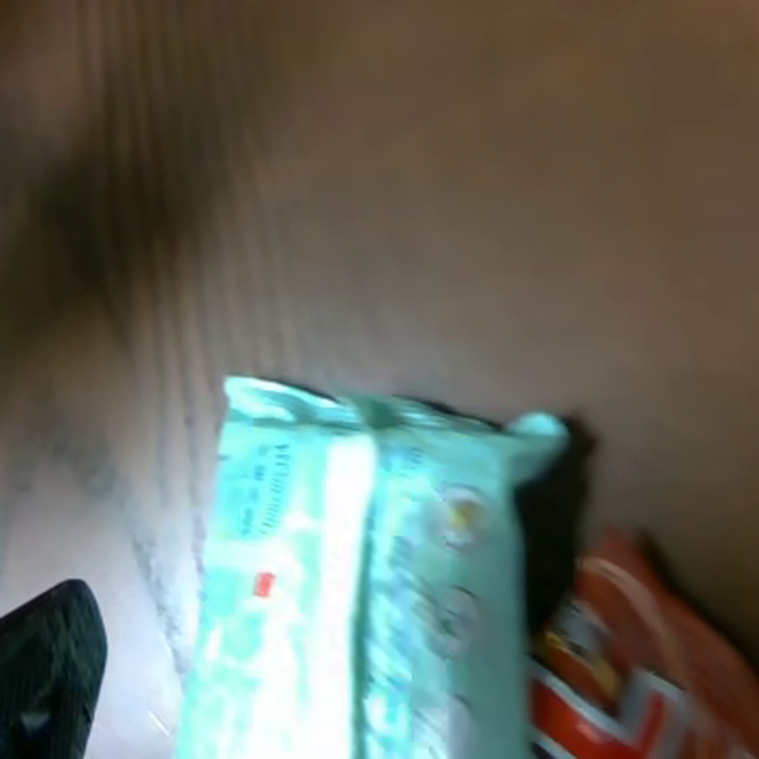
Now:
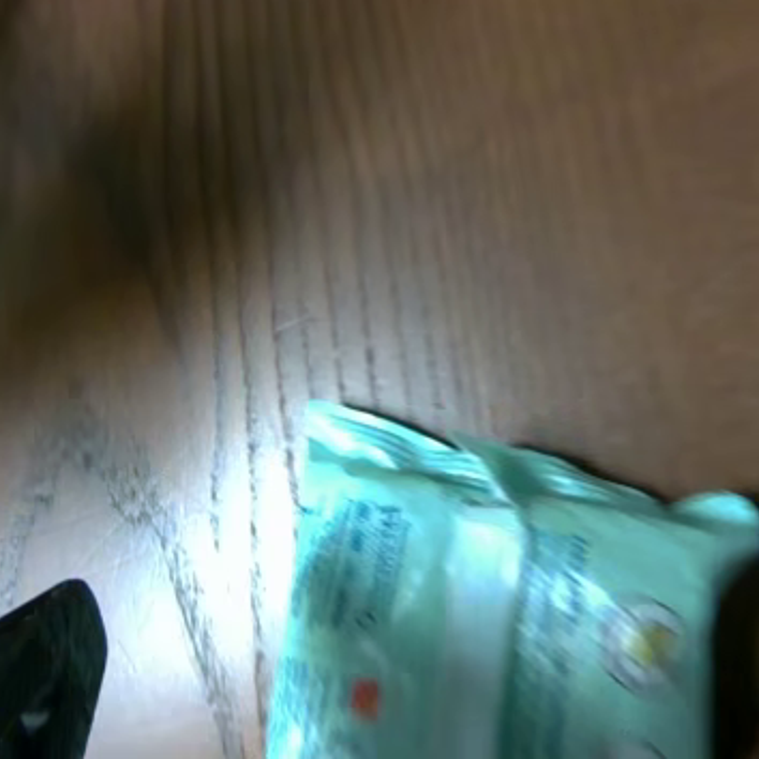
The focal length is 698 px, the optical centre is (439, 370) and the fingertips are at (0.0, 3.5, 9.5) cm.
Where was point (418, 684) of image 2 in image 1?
[303, 569]
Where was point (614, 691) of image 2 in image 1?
[437, 552]
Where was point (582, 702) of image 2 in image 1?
[415, 562]
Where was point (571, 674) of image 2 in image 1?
[407, 543]
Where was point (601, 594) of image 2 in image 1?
[428, 485]
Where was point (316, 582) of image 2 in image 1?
[229, 506]
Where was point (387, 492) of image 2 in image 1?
[281, 435]
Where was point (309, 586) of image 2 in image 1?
[225, 510]
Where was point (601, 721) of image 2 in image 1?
[428, 575]
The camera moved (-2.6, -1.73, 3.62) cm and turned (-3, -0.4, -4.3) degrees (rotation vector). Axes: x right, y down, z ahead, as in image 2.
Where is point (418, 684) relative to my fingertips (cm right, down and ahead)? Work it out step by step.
Same point in image 1: (303, 569)
Lens distortion: small
Without the rotation = (303, 569) rotated by (3, 0.4, 4.3) degrees = (297, 519)
Disparity in y = 519 − 684 = -165 px
Pixels from centre = 519 − 370 = 149 px
Depth = (focal length × move down − pixels from centre × move ahead) ÷ disparity = (698 × (-1.73) − 149 × 3.62) ÷ (-165) = (-1207.54 − 539.38) ÷ (-165) = -1746.92 ÷ (-165) = 10.6 cm
Right of the camera = (x − centre x) × depth ÷ focal length = (418 − 439) × 10.6 ÷ 698 = -0.3 cm
Down from the camera = (y − centre y) × depth ÷ focal length = (684 − 370) × 10.6 ÷ 698 = 4.8 cm
Offset = (right, down, depth) − fingertips = (-0.3, 4.8, 10.6) − (0.0, 3.5, 9.5) = (-0.3, 1.3, 1.1) cm
Is that point where the fingertips would close? maybe
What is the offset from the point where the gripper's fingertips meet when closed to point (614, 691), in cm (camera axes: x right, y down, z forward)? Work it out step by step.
Same point in image 1: (437, 552)
Lens distortion: small
Without the rotation = (437, 552) rotated by (3, 0.4, 4.3) degrees = (430, 513)
Disparity in x = 430 − 614 = -184 px
Pixels from centre = 430 − 439 = -9 px
Depth = (focal length × move right − pixels from centre × move ahead) ÷ disparity = (698 × (-2.6) − (-9) × 3.62) ÷ (-184) = (-1814.8 − (-32.58)) ÷ (-184) = -1782.22 ÷ (-184) = 9.7 cm
Right of the camera = (x − centre x) × depth ÷ focal length = (614 − 439) × 9.7 ÷ 698 = 2.4 cm
Down from the camera = (y − centre y) × depth ÷ focal length = (691 − 370) × 9.7 ÷ 698 = 4.5 cm
Offset = (right, down, depth) − fingertips = (2.4, 4.5, 9.7) − (0.0, 3.5, 9.5) = (2.4, 1.0, 0.2) cm
Is that point where the fingertips would close? maybe
